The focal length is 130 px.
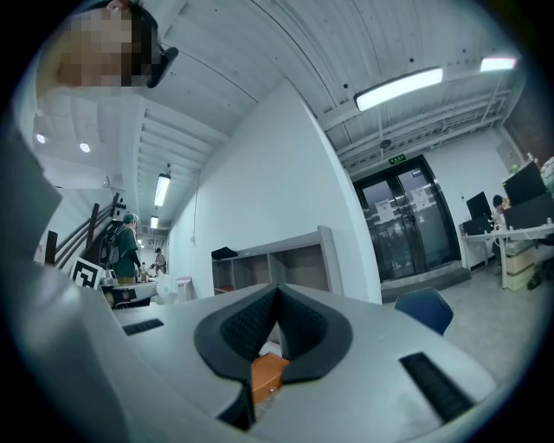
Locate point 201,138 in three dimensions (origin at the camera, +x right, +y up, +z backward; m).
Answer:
(-1.069, 1.095, -1.471)

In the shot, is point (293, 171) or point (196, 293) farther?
point (196, 293)

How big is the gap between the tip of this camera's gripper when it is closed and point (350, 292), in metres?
0.491

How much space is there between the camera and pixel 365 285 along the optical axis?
397mm

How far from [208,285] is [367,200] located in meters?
3.262

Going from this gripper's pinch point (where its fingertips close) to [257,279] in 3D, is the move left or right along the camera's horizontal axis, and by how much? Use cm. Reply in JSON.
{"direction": "left", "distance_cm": 12.2}

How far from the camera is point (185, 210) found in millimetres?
2270

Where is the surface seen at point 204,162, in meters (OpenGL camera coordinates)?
(-1.228, 0.927, -1.888)

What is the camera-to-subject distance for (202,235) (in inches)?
56.44

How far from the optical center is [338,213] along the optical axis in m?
0.514

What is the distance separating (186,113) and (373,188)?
348.0cm

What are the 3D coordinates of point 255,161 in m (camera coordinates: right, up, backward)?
(-0.176, 0.438, -0.946)

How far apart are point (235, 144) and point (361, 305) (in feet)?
5.083

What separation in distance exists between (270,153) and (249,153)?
0.915 ft

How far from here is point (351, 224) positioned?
0.473m

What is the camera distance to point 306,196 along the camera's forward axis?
624mm

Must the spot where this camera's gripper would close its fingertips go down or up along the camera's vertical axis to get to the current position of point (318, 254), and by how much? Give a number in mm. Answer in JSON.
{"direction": "down", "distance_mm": 108}

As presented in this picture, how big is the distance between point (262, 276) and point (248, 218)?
396 millimetres

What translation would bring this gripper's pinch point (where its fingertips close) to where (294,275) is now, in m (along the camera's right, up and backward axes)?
(0.086, -0.227, -0.487)

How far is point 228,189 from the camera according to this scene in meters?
1.162

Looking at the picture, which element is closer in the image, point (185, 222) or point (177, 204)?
point (185, 222)

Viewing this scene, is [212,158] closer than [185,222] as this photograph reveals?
Yes

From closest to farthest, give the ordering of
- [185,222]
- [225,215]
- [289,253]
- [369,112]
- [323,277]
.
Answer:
[323,277], [289,253], [225,215], [369,112], [185,222]

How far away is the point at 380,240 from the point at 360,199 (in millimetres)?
1017

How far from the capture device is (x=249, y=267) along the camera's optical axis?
0.796 m

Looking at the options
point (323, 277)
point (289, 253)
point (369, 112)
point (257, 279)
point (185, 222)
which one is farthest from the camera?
point (185, 222)

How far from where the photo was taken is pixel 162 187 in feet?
5.524
